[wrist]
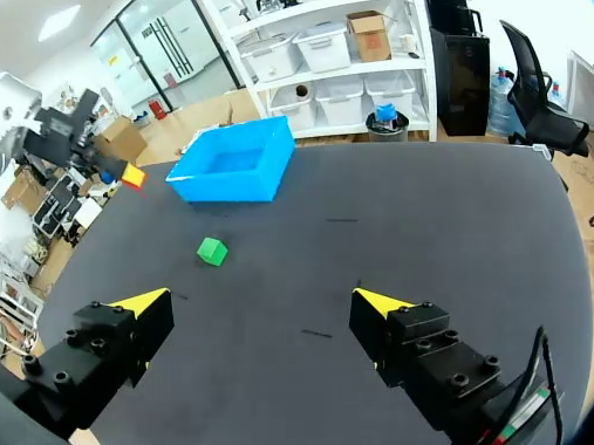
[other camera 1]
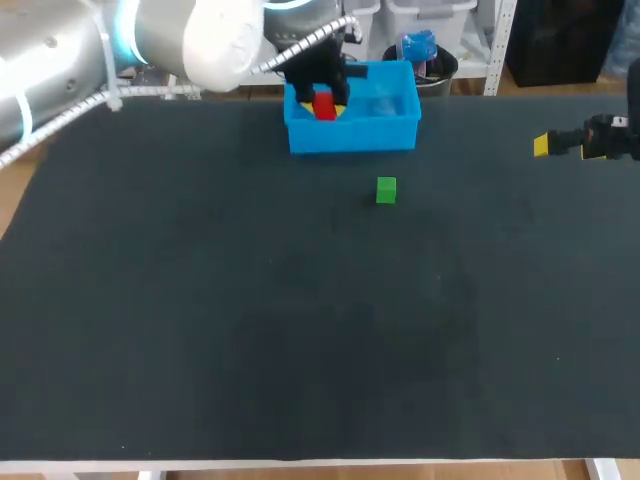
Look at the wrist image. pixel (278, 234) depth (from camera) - 36.8 centimetres
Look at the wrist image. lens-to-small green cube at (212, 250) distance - 34.9 centimetres
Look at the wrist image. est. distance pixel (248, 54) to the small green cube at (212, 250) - 133.0 centimetres
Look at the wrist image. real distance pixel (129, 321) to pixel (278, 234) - 30.4 centimetres
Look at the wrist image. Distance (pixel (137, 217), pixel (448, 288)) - 64.5 centimetres
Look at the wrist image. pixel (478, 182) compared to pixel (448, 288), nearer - pixel (448, 288)
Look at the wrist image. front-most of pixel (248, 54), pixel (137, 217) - pixel (137, 217)
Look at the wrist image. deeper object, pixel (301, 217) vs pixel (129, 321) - pixel (301, 217)
